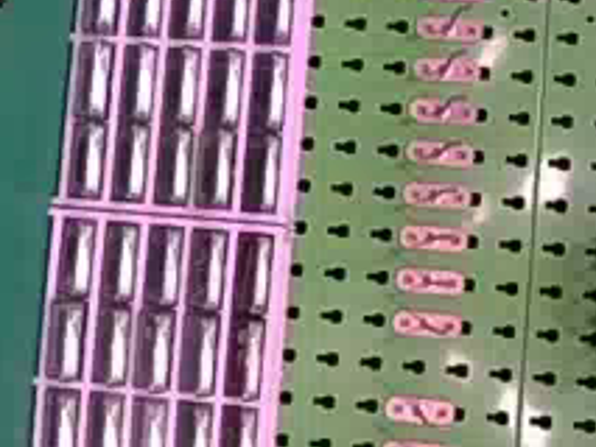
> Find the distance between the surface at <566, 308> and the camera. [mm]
Around 690 mm.
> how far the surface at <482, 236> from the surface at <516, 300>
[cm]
roughly 8.3 cm
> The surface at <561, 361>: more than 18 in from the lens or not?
yes
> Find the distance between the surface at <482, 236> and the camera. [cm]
I'd estimate 70.0 cm.
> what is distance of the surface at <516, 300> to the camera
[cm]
Its depth is about 69.3 cm.
